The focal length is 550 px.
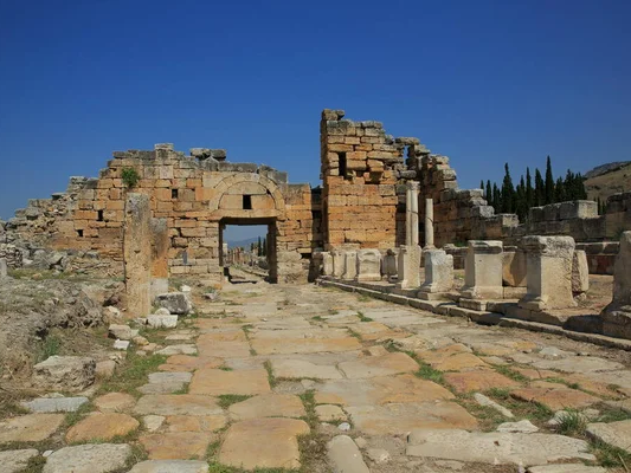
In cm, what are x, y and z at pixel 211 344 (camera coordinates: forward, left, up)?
(658, 124, -129)

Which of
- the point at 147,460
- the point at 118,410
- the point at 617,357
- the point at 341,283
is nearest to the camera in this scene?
the point at 147,460

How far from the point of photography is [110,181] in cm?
1726

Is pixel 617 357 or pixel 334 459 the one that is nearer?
pixel 334 459

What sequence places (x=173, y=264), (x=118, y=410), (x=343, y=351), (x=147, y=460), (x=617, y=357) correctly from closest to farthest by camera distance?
1. (x=147, y=460)
2. (x=118, y=410)
3. (x=617, y=357)
4. (x=343, y=351)
5. (x=173, y=264)

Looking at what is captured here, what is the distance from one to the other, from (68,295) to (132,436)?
4175 millimetres

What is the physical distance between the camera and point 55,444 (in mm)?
3166

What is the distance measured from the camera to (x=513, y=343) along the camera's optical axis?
586cm

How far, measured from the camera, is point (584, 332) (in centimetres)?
583

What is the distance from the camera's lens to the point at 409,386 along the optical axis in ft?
14.7

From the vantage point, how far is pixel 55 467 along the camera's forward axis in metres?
2.83

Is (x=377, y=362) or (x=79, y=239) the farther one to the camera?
(x=79, y=239)

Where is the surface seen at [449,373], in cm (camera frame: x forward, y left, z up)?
(484, -118, -121)

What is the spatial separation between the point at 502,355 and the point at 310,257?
13178 millimetres

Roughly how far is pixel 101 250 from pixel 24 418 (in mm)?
14486

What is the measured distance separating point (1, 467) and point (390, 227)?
16.1 metres

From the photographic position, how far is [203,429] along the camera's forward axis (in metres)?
3.52

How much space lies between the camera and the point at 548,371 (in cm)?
467

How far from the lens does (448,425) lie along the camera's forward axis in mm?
3537

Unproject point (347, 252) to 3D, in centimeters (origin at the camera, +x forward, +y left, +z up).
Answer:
(1500, -88, -44)

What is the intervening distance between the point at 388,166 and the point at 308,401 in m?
14.9

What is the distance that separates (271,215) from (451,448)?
14.9 m

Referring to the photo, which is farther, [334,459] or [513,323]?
[513,323]
